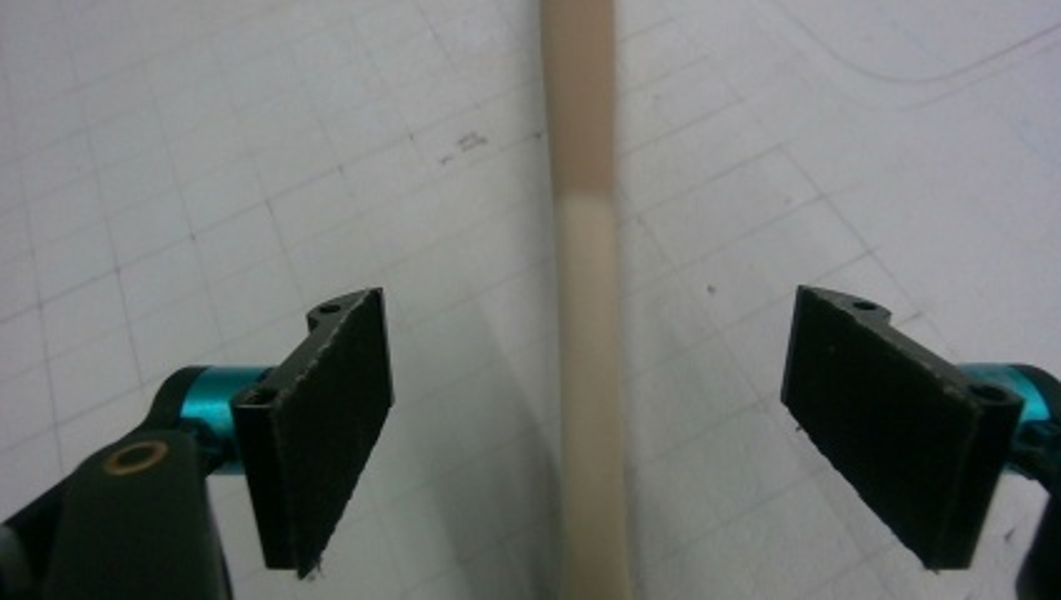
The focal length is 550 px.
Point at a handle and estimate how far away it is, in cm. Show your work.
Position in the image: (589, 251)
Edges: (560, 300), (620, 298)
Apparent size = √((620 − 560)² + (300 − 298)²) = 60 px
Physical size ≈ 1.6 cm
Depth = focal length × physical size ÷ apparent size = 550 × 1.6 ÷ 60 = 14.7 cm
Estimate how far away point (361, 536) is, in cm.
12.9
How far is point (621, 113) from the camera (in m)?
0.166
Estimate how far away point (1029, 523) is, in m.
0.118
